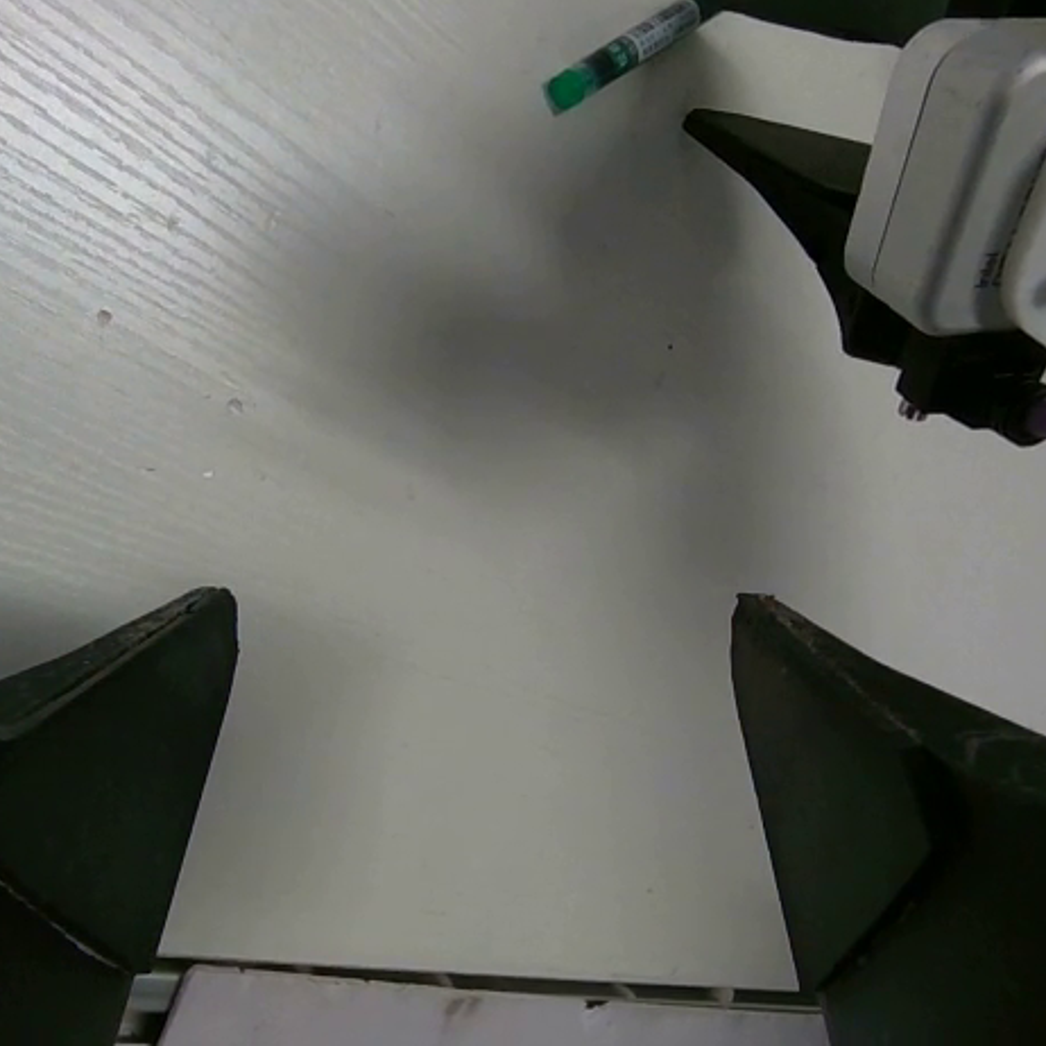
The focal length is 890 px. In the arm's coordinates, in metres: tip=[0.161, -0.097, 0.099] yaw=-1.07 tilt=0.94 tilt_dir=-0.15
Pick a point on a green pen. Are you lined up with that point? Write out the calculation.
Green pen: at (671, 26)
Going straight down, the gripper lands at: (255, 527)
Offset right in the picture ≈ 0.129 m
Offset up in the picture ≈ 0.137 m
Picture right, in the arm's axes = (cos(yaw), sin(yaw)) = (cos(-1.07), sin(-1.07)) = (0.480, -0.877)
Picture up, in the arm's axes = (-sin(yaw), cos(yaw)) = (0.877, 0.480)
Move = offset right * picture right + offset up * picture up = 0.129 * (0.480, -0.877) + 0.137 * (0.877, 0.480) = (0.182, -0.047) m
New position = tip + move = (0.161, -0.097) + (0.182, -0.047) = (0.343, -0.144) m
Distance to move = sqrt(0.182^2 + (-0.047)^2) = 0.188 m
Lined up (within 0.02 m)? 0.188 >= 0.02, so no
